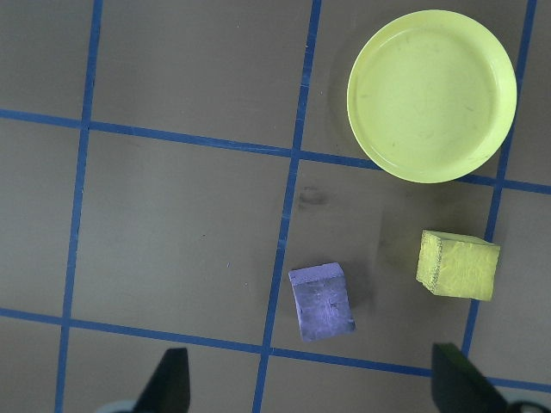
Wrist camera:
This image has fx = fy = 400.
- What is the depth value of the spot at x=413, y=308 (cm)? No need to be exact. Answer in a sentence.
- The distance from the camera to the spot at x=413, y=308 is 48 cm.
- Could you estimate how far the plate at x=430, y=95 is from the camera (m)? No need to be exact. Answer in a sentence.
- In this image, the depth of the plate at x=430, y=95 is roughly 0.45 m.
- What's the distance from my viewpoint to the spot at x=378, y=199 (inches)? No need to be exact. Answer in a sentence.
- The distance from the camera to the spot at x=378, y=199 is 18 in.
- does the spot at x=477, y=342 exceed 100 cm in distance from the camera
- No.
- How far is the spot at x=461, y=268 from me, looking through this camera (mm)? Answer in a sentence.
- Measured from the camera, the spot at x=461, y=268 is 409 mm away.
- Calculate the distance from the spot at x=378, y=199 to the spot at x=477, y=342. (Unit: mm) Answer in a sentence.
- The segment joining the spot at x=378, y=199 and the spot at x=477, y=342 has a length of 213 mm.
